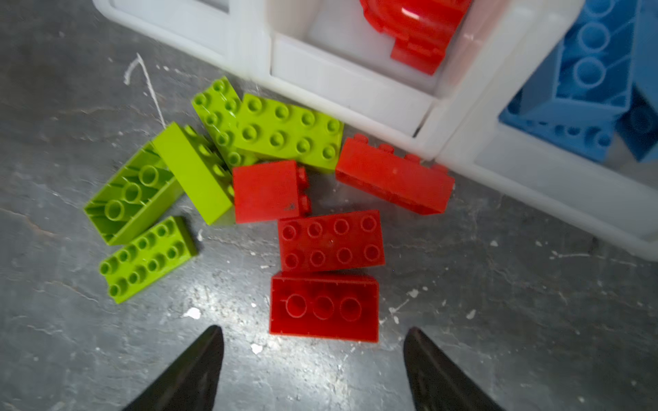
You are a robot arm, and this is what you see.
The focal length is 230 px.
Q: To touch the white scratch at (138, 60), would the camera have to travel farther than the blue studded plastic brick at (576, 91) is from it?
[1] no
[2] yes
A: 2
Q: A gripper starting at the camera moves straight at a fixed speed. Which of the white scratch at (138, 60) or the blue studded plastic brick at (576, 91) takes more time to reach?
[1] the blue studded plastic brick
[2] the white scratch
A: 2
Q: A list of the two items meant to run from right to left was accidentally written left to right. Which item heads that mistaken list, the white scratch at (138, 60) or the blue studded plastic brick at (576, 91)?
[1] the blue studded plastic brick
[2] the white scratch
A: 2
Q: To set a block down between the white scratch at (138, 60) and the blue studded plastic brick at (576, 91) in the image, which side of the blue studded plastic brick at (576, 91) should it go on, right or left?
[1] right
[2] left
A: 2
